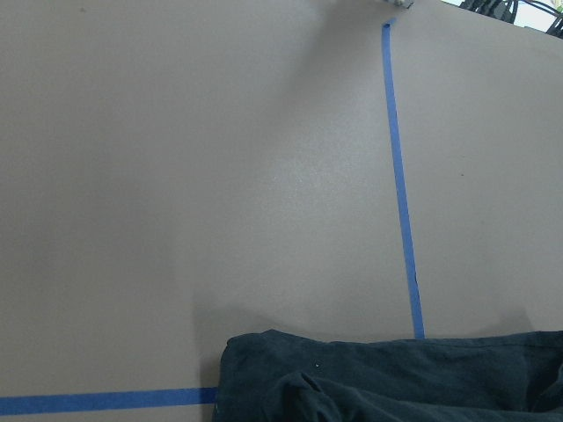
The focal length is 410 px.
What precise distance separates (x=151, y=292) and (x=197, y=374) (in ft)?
0.208

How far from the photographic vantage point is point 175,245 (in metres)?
0.292

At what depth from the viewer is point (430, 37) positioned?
444 mm

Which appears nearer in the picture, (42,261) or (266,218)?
(42,261)

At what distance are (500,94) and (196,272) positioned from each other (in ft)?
1.269

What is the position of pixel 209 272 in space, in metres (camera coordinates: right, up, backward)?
(-0.052, -0.042, -0.295)

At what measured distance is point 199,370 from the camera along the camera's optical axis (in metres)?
0.275

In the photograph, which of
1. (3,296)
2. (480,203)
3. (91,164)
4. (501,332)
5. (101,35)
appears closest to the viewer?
(3,296)

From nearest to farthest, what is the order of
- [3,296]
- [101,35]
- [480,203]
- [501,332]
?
[3,296] < [101,35] < [501,332] < [480,203]

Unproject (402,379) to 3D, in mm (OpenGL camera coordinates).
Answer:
(91, -126, -310)

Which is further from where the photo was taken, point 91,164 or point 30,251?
point 91,164

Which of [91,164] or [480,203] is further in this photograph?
[480,203]

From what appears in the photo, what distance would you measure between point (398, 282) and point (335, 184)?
99 millimetres

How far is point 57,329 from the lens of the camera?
254mm

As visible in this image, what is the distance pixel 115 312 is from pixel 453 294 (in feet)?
0.903

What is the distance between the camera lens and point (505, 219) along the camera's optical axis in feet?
1.328

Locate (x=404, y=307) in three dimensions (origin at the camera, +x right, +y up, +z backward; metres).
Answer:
(0.102, -0.078, -0.340)

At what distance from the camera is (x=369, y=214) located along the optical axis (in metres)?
0.354

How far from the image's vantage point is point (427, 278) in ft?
1.165

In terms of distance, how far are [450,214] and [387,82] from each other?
14.3cm

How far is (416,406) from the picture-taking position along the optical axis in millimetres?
294

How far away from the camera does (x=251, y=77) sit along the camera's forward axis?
1.162ft
